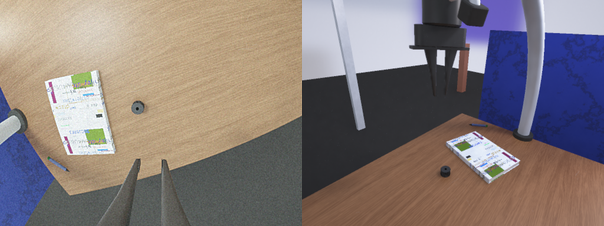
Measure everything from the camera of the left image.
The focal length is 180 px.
| the marker seen at 57,164 camera depth | 54.7 centimeters. |
| estimated 3D distance, the marker seen at 57,164 to the book seen at 81,114 | 24.0 centimeters. |
| the gear seen at 137,109 z-depth | 44.9 centimeters. |
| the book seen at 81,114 camera distance | 46.0 centimeters. |
| the surface at 100,103/the surface at 232,153 closer to camera | The surface at 100,103. |
| more distant: the surface at 1,114 or the surface at 218,19 | The surface at 1,114. |
| depth to the surface at 262,14 | 34.7 centimeters. |
| estimated 3D distance, the surface at 197,59 to the gear seen at 137,109 | 19.6 centimeters. |
